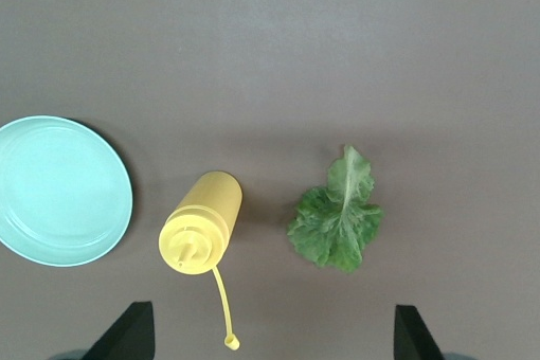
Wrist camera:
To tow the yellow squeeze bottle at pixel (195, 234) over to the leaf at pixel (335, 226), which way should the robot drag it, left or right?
Right.
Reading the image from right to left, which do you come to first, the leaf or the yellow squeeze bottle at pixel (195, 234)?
The leaf.
